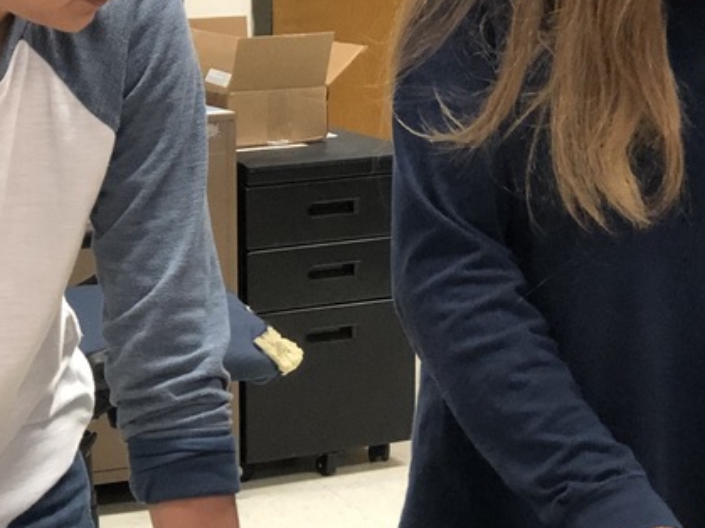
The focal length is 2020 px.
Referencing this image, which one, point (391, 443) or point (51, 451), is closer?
point (51, 451)

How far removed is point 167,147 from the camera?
142cm

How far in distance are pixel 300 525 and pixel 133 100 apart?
2446 mm

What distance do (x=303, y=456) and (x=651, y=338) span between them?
8.71 feet

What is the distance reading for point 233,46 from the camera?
153 inches

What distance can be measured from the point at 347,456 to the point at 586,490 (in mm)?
2843

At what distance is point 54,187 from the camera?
1.40 m

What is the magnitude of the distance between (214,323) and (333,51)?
2679 millimetres

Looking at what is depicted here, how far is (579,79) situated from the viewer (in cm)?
136

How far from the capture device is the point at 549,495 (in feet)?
4.39

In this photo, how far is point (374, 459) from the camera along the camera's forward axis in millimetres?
4132

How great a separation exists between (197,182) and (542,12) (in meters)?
0.27

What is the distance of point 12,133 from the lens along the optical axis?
4.50 feet

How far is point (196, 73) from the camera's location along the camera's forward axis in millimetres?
1458

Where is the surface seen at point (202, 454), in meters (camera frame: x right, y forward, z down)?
(-0.10, 1.41, 0.13)

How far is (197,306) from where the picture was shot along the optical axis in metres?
1.42

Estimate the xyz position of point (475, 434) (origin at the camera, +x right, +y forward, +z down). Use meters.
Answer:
(0.08, 1.38, 0.12)

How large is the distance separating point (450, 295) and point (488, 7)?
205 millimetres

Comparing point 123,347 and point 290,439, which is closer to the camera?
point 123,347

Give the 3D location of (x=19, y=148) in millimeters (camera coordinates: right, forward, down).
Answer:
(-226, 1378, -78)

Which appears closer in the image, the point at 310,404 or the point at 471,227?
the point at 471,227
